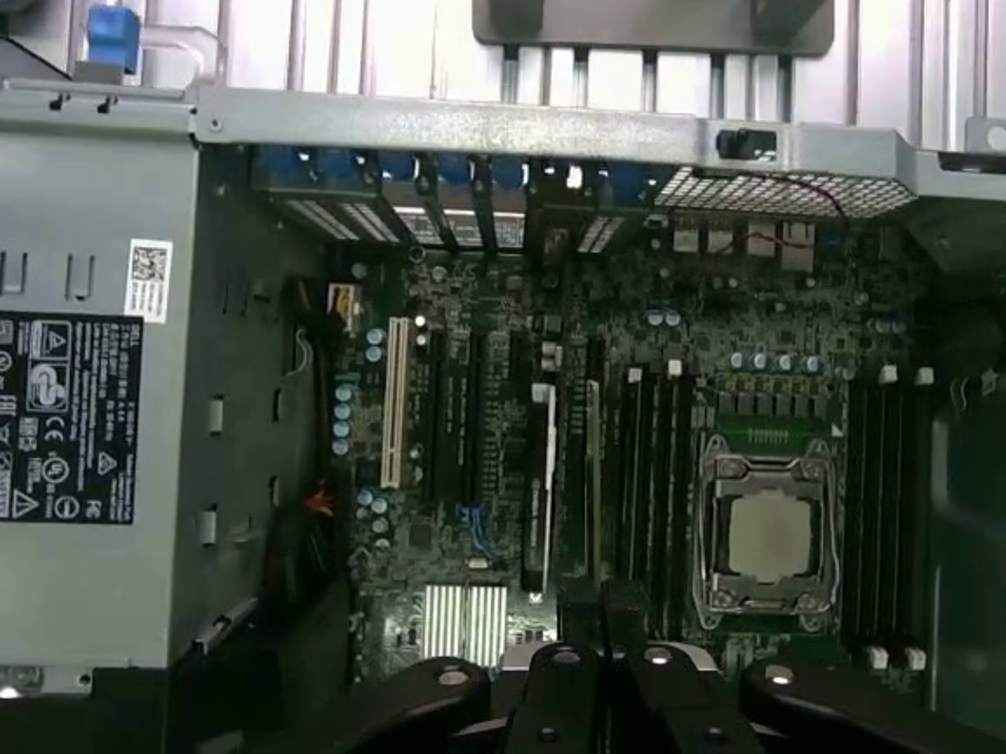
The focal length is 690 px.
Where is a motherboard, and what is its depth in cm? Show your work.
Location: (632, 415)
Opposite edges: (333, 453), (869, 445)
Apparent span = sqrt((869 - 333)^2 + (453 - 445)^2) = 536 px
Actual span: about 28.3 cm
Depth = focal length * actual span / apparent span = 690 * 28.3 / 536 = 36.4 cm
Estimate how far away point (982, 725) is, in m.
0.326
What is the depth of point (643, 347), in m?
0.364
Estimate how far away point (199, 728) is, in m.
0.217
